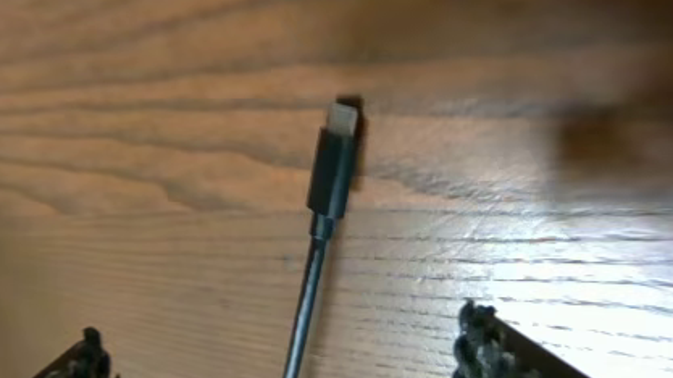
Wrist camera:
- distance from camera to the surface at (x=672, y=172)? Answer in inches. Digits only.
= 4.4
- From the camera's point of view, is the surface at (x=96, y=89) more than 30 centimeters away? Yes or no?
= no
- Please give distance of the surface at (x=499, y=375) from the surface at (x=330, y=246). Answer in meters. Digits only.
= 0.083
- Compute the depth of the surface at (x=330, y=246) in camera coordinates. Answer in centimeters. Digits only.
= 15.8
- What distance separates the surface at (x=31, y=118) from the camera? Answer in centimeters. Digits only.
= 21.5
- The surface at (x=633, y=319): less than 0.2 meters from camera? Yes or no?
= yes
